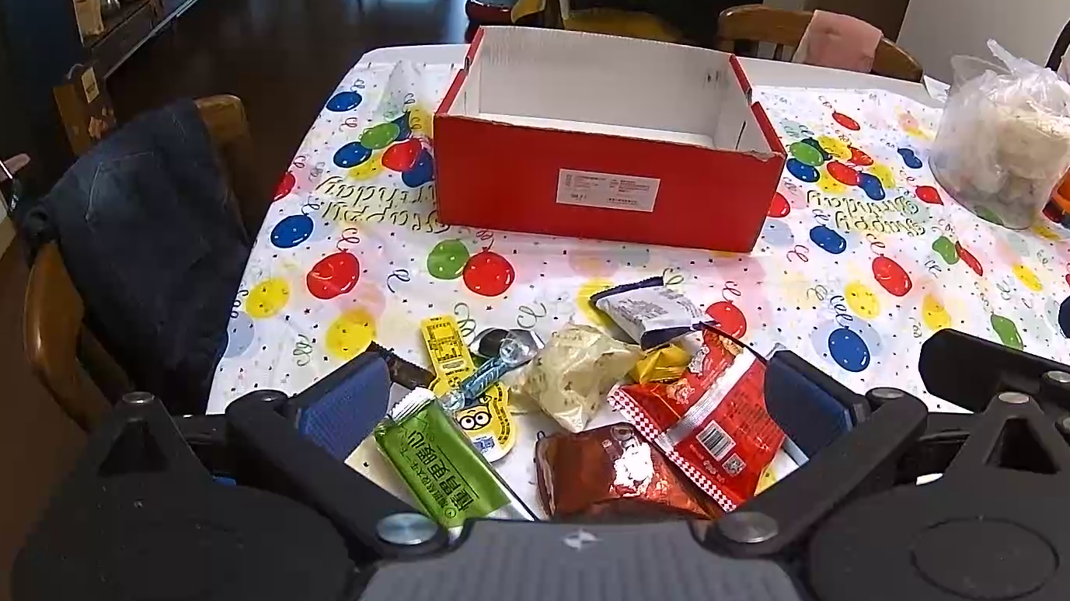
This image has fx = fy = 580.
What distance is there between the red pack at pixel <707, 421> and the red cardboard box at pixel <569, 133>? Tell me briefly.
approx 23.1 centimetres
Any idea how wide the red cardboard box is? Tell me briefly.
I'd estimate 27.7 centimetres.
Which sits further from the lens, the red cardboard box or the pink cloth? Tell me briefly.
The pink cloth is further.
